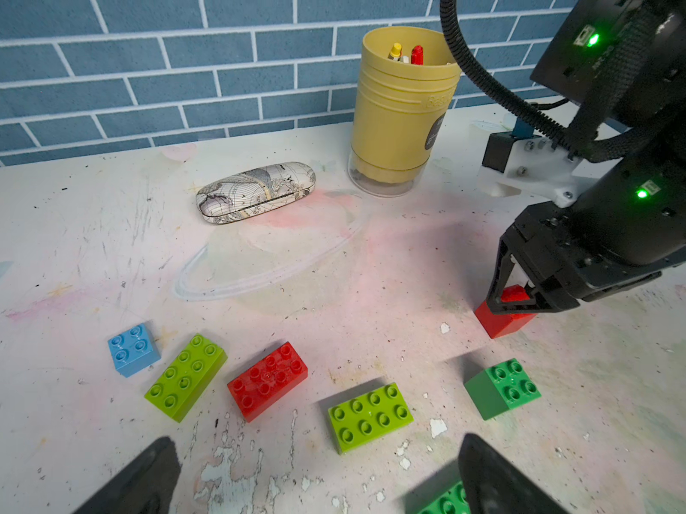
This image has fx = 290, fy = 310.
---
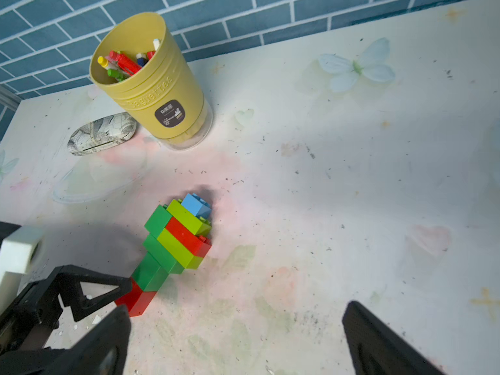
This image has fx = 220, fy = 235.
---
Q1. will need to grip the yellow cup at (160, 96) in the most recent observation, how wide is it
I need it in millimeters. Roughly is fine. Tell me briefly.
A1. It's about 110 mm across.

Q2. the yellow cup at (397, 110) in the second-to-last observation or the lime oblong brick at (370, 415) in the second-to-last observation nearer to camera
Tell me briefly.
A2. The lime oblong brick.

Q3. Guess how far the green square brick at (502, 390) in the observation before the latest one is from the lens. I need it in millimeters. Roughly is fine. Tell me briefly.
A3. Roughly 234 mm.

